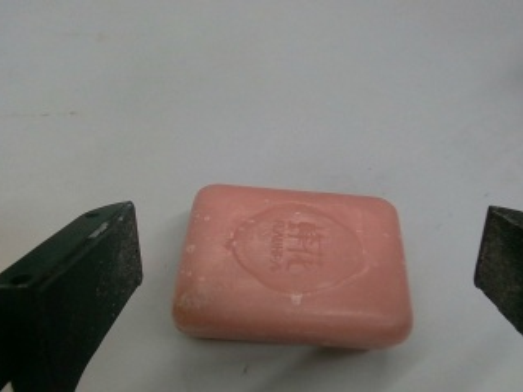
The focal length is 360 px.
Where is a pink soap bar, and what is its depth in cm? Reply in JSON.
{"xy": [293, 265], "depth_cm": 11.4}
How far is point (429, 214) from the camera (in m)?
0.164
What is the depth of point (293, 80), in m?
0.212
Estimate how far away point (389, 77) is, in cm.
22.0
